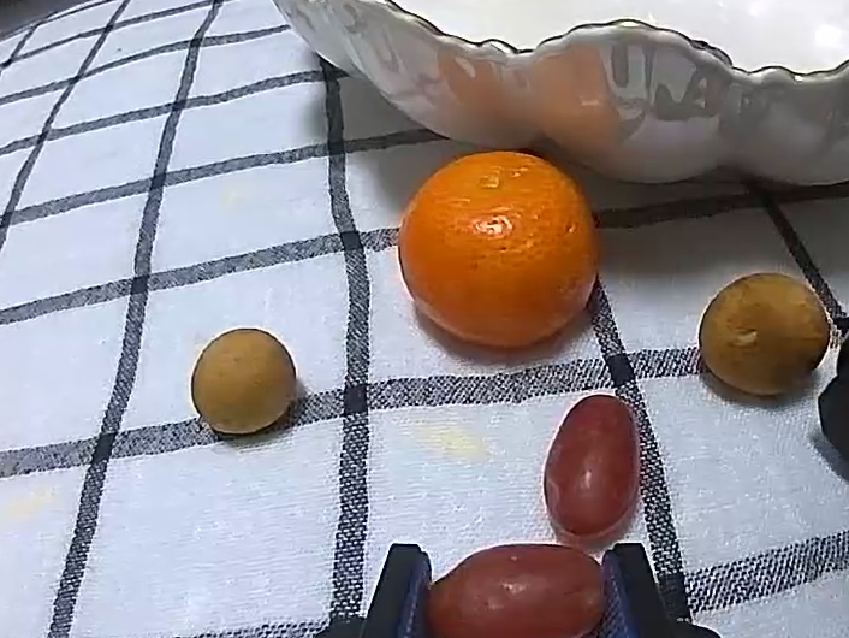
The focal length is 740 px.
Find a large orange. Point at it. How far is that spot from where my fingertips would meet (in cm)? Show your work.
Where the fingertips would meet: at (512, 574), depth ≈ 13.1 cm
Large orange: at (497, 247), depth ≈ 14.8 cm
Ahead = object depth − fingertip depth = 14.8 − 13.1 = 1.7 cm
Right of the fingertips ≈ -0.3 cm
Down from the fingertips ≈ -6.2 cm
Distance = √(ahead² + right² + down²) = √(1.7² + (-0.3)² + (-6.2)²) = 6.4 cm
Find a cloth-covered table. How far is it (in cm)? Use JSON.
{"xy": [41, 234], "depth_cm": 20.3}
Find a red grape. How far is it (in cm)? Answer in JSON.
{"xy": [516, 602], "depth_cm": 11.4}
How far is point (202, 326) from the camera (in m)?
0.175
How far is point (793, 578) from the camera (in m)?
0.128
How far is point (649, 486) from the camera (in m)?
0.144
